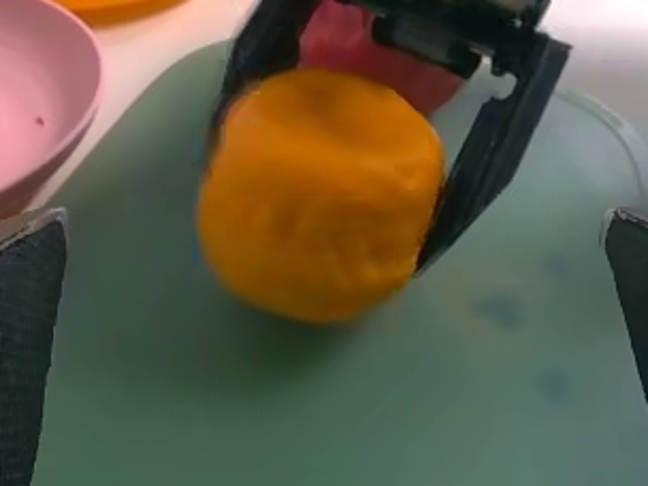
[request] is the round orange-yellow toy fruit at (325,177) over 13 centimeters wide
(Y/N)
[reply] N
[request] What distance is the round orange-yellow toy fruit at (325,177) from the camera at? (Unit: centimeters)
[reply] roughly 20.8 centimeters
